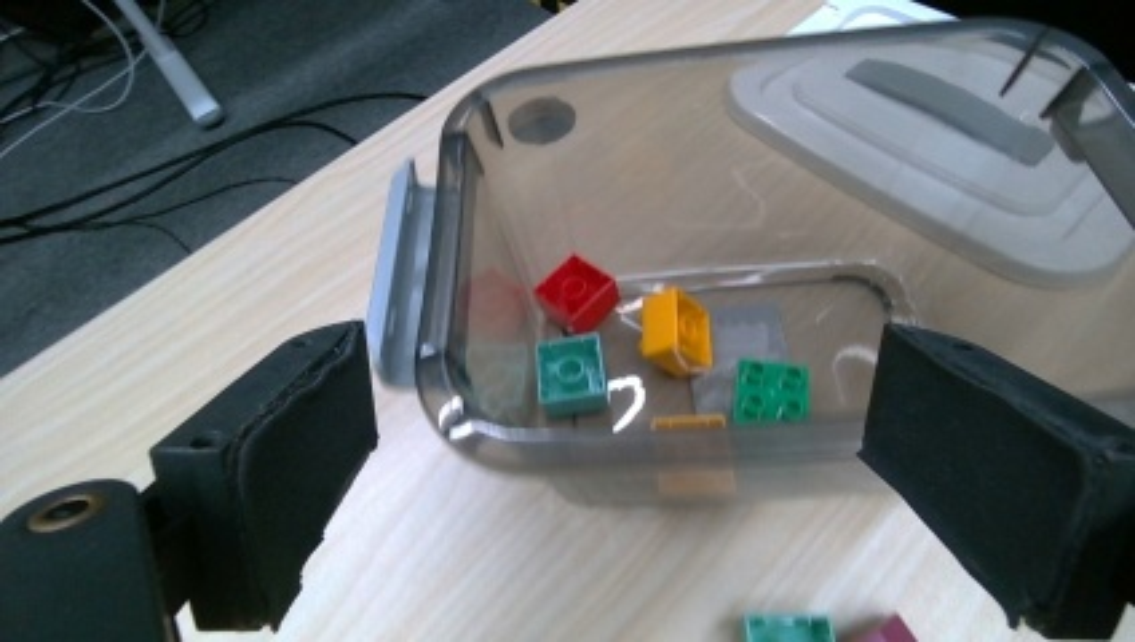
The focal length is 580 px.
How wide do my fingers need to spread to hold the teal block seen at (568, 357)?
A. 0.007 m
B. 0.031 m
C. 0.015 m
B.
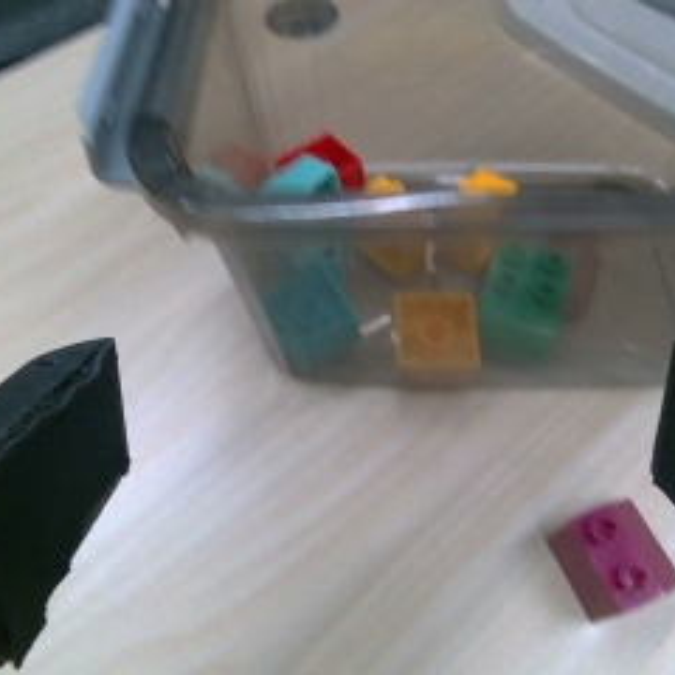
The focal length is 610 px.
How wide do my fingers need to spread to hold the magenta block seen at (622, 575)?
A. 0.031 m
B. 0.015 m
A.
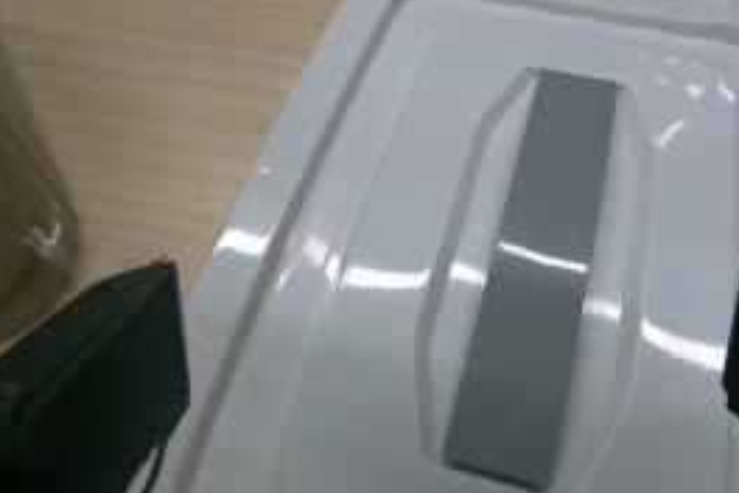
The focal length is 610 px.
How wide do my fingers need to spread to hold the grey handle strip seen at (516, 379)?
0.024 m
